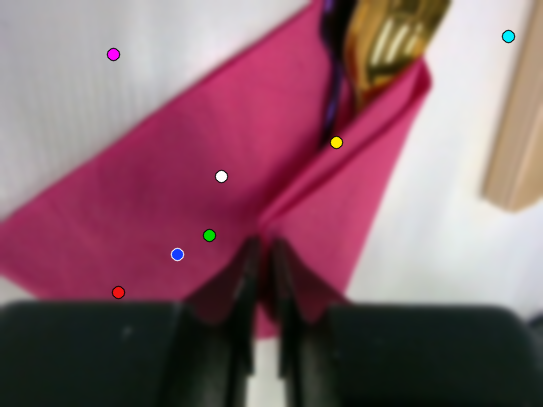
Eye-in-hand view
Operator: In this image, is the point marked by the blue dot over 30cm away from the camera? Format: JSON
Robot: {"answer": false}
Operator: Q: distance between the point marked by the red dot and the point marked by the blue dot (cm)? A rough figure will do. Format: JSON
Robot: {"answer_cm": 3}
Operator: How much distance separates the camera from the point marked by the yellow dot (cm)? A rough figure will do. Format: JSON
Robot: {"answer_cm": 14}
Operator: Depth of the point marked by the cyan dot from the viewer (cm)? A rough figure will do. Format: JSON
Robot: {"answer_cm": 20}
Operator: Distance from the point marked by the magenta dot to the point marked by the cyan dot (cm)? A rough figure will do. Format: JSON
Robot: {"answer_cm": 22}
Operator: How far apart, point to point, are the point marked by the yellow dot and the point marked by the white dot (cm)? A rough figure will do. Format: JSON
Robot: {"answer_cm": 5}
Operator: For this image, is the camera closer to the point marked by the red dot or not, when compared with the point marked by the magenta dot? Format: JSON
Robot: {"answer": false}
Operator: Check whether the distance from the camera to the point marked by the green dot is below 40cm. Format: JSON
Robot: {"answer": true}
